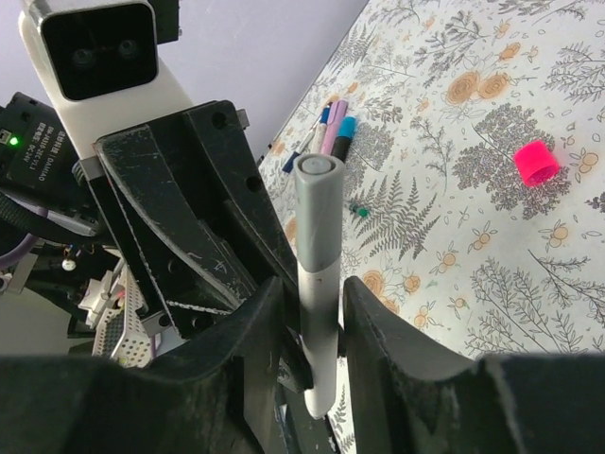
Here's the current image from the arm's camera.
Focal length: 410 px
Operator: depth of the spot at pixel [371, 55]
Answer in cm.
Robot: 63.2cm
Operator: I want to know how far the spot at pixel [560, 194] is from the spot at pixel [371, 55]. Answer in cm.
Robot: 41.8cm
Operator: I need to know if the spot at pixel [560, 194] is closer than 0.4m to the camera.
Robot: yes
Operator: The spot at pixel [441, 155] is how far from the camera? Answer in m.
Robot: 0.422m
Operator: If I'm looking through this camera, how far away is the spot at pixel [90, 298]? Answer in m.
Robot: 1.493m
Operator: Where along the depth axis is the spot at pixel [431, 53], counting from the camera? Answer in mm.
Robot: 508mm
